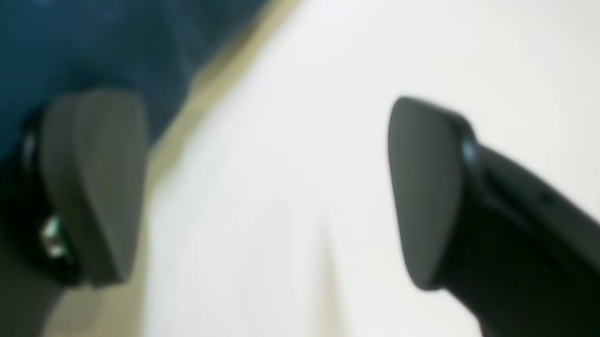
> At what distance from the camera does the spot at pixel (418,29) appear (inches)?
6.5 inches
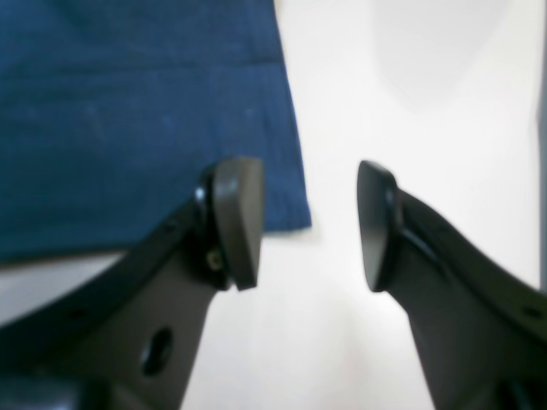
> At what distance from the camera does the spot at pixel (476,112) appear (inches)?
9.0 inches
